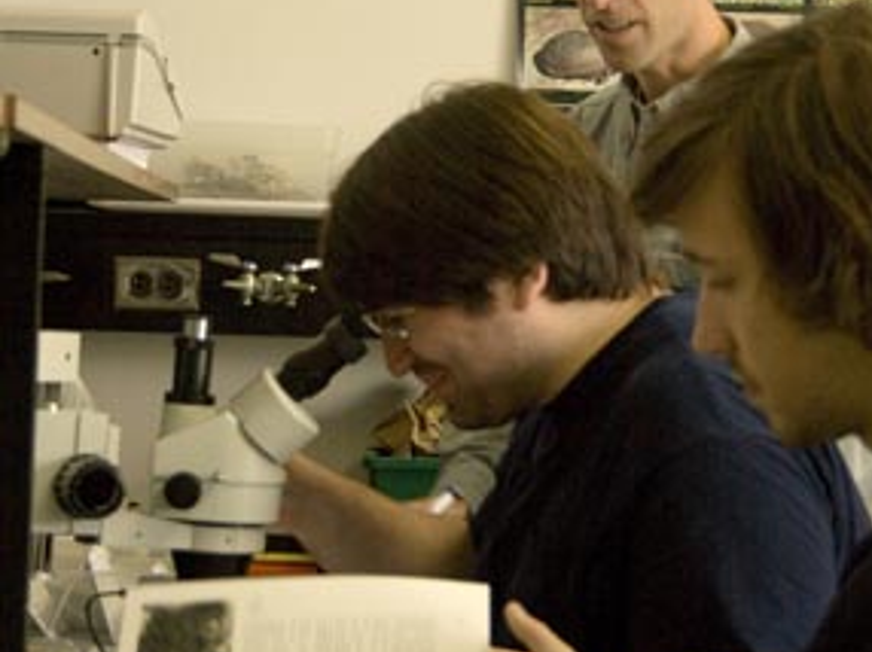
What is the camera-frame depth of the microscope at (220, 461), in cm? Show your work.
Edges: (338, 318), (234, 573)
True size across the line of sight ≈ 20.7 cm
Apparent size = √((338 − 234)² + (573 − 318)²) = 275 px
Focal length ≈ 3050 px
Distance = focal length × true size ÷ apparent size = 3050 × 20.7 ÷ 275 = 229.6 cm
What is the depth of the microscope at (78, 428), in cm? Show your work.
Edges: (80, 336), (75, 533)
True size across the line of sight ≈ 14.8 cm
Apparent size = √((80 − 75)² + (533 − 336)²) = 197 px
Distance = focal length × true size ÷ apparent size = 3050 × 14.8 ÷ 197 = 229.1 cm
